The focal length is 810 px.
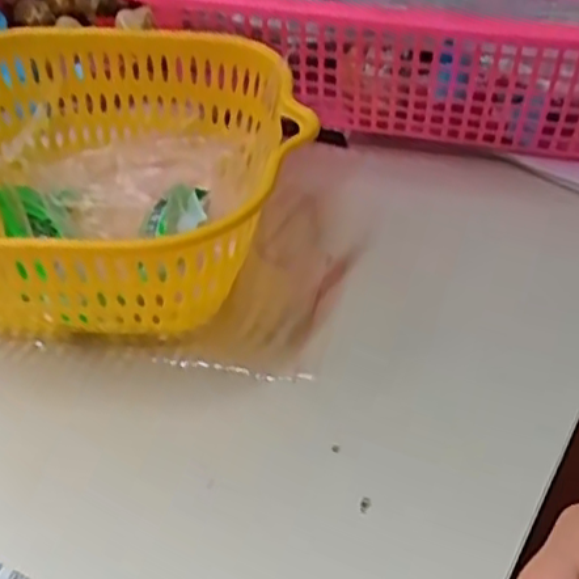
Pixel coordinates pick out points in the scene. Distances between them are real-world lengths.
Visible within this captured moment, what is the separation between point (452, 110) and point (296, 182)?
0.324 ft

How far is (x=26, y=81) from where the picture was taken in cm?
47.5

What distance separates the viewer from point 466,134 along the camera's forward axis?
0.497 meters

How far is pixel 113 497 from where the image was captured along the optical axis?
1.073 feet

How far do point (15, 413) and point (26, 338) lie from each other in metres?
0.053

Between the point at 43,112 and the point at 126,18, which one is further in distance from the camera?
the point at 126,18

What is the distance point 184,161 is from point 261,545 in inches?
9.04

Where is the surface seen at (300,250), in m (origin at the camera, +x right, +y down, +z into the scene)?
(0.006, -0.021, 0.446)

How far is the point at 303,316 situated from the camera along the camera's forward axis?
1.346 ft

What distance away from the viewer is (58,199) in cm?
45.1

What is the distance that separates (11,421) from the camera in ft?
1.140

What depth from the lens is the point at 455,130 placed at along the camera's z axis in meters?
0.495

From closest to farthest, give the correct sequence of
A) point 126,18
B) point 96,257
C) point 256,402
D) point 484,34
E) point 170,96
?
point 96,257 → point 256,402 → point 484,34 → point 170,96 → point 126,18

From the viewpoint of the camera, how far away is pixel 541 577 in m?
0.257

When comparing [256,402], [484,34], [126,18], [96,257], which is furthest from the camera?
[126,18]

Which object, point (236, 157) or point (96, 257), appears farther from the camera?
point (236, 157)

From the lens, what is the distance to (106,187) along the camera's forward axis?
0.456 meters

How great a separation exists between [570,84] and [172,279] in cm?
25.8

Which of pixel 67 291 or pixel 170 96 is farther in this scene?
pixel 170 96

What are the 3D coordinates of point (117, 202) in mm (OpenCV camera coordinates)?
(-94, -47, 446)

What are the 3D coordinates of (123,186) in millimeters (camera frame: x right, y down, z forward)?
(-92, -56, 456)

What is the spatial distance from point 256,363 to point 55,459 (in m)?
0.101

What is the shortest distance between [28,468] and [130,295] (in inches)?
3.29
